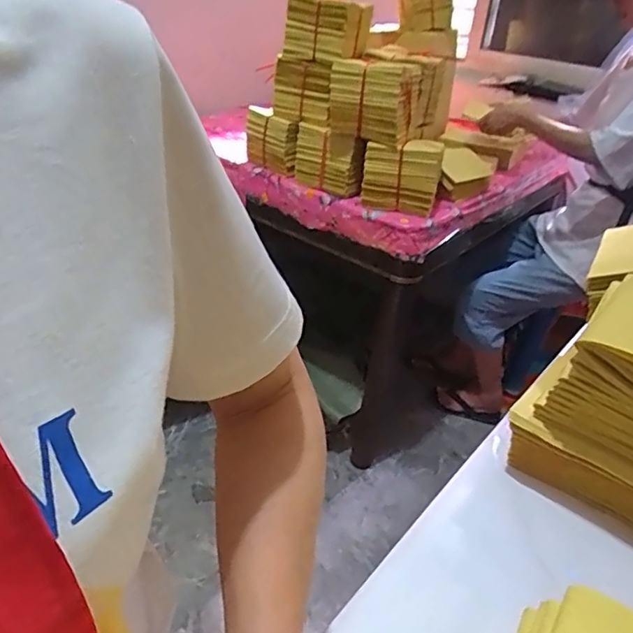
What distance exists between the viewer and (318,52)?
1.293 m

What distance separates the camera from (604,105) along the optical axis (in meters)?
1.544

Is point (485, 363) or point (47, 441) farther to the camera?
point (485, 363)

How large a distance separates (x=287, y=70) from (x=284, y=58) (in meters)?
0.030

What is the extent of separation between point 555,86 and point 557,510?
182.9cm

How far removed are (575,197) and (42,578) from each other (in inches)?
71.75

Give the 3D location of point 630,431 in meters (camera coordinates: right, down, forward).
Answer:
(0.259, 0.095, 0.461)

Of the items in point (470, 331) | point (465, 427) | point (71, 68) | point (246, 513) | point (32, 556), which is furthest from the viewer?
point (465, 427)

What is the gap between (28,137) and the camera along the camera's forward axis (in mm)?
168

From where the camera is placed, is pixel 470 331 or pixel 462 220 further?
pixel 470 331

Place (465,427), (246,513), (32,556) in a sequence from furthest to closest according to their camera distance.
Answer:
(465,427) → (246,513) → (32,556)

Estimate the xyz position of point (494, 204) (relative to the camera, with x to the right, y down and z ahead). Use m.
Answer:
(0.516, -0.325, 1.620)

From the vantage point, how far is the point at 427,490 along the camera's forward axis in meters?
1.656

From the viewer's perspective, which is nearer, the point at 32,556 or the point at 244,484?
the point at 32,556

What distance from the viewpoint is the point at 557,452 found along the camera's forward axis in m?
0.504

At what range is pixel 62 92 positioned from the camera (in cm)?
17.7

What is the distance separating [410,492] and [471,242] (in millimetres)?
767

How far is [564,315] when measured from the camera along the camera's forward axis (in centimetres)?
186.4

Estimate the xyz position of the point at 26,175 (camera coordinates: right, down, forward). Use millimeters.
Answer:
(-86, -42, 166)

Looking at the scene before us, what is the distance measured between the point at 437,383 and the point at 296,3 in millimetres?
1277

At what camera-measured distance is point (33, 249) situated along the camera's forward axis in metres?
0.164

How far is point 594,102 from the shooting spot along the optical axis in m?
1.615

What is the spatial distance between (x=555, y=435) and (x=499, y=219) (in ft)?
4.071
